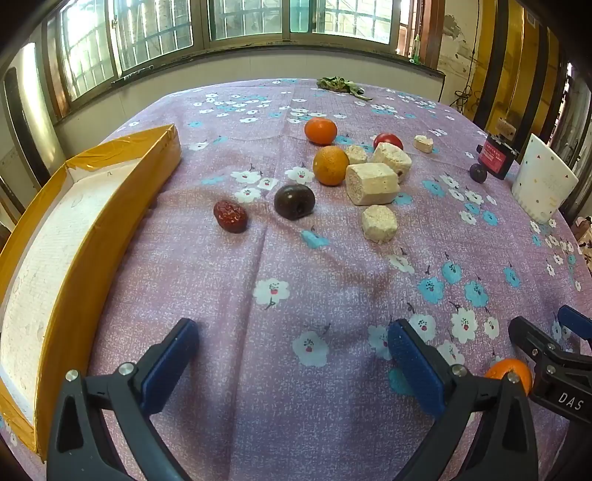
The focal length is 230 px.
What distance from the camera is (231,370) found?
0.10 meters

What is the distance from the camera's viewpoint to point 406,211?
0.16m

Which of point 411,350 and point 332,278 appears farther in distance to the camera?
point 332,278

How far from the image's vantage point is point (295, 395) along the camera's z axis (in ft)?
0.30

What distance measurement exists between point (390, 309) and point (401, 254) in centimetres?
4.3

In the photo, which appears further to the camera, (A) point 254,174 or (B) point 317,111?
(B) point 317,111

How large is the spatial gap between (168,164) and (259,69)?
112.6cm

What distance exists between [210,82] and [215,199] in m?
1.24

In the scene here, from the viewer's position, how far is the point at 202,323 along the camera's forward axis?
4.44 inches

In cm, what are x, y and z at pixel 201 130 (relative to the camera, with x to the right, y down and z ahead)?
(-13.0, -17.6, 26.9)

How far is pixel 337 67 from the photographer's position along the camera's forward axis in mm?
872

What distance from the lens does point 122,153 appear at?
0.691 feet

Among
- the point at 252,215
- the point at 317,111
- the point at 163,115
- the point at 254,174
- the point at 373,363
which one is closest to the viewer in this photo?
the point at 373,363

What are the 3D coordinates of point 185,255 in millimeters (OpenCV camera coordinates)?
(-71, 1, 139)

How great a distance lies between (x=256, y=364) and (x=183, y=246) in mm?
93

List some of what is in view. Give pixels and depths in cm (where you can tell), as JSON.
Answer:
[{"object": "oranges", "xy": [330, 165], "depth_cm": 16.4}, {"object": "red jujube", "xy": [229, 217], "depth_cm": 14.5}, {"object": "yellow box", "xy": [92, 229]}]

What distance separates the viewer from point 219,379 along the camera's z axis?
0.312 feet

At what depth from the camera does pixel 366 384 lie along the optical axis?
9.3 centimetres
